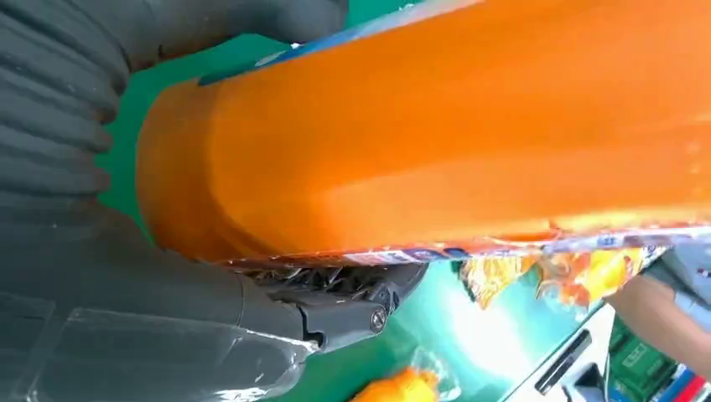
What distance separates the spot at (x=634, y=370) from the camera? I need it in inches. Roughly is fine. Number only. 86
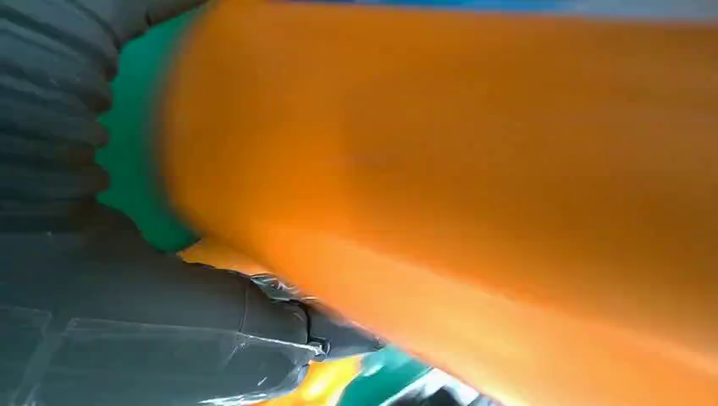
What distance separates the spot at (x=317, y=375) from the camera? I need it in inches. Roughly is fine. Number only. 15
